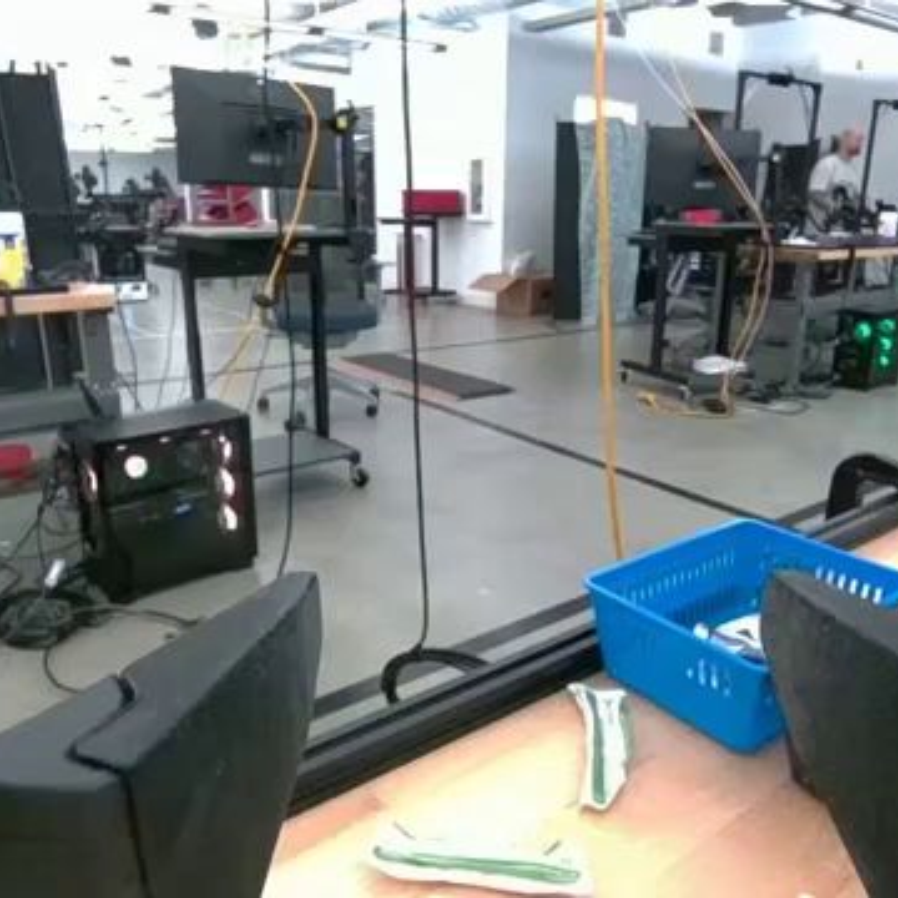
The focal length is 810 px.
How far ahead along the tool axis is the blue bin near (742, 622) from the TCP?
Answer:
approx. 12.0in
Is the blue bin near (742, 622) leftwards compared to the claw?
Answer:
nope
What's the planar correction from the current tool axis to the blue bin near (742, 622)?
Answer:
5.8in to the right; 7.5in down
